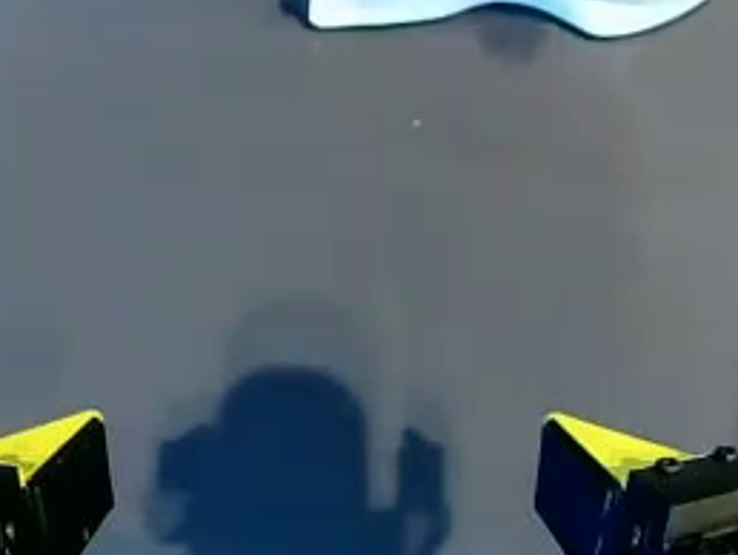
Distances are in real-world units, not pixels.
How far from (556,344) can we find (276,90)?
18.4cm

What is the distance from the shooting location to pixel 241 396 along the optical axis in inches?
10.40

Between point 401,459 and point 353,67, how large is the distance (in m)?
0.190

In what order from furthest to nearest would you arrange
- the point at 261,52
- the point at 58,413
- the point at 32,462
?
the point at 261,52 → the point at 58,413 → the point at 32,462

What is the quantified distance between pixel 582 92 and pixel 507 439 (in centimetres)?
18.1

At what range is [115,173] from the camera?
0.890 ft

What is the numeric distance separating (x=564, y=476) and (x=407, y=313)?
0.165m

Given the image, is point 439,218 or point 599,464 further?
point 439,218

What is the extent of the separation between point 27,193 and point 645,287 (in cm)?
31.7

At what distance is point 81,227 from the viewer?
0.875 feet

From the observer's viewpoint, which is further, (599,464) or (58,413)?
(58,413)

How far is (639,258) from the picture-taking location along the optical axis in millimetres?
288

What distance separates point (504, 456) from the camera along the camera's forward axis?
0.888 ft

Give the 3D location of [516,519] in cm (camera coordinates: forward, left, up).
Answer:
(26.7, -7.1, -11.7)

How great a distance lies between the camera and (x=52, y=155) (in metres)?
0.269

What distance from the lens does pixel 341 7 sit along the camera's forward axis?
279mm

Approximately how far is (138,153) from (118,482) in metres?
0.159

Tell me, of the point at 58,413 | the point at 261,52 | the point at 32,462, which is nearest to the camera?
the point at 32,462

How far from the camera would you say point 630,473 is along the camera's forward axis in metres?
0.091

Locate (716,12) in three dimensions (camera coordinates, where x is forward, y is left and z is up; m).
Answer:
(0.314, -0.228, 0.161)

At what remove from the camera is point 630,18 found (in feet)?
0.948

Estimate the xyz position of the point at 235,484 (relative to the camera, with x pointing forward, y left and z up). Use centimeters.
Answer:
(25.9, 5.9, -9.6)

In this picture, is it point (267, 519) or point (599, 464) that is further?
point (267, 519)
